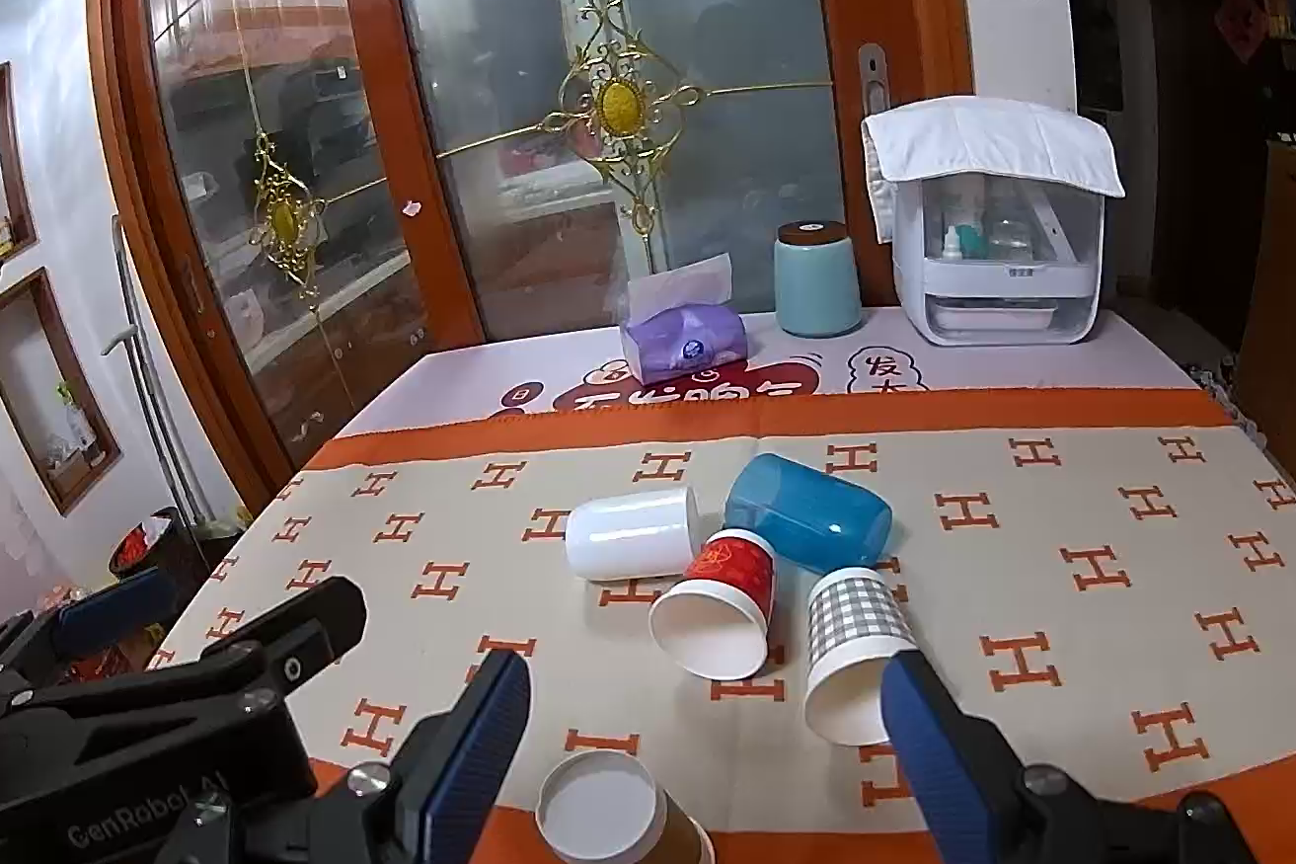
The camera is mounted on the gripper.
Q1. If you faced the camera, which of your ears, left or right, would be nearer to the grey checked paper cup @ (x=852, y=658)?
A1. Left.

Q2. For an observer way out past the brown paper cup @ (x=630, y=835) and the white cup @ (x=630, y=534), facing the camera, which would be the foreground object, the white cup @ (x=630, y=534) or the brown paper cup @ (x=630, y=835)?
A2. The white cup.

